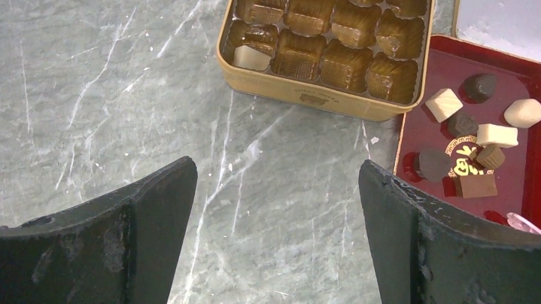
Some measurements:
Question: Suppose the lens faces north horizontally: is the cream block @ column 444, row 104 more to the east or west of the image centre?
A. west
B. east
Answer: B.

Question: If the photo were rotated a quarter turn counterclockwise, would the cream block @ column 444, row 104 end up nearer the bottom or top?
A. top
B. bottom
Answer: A.

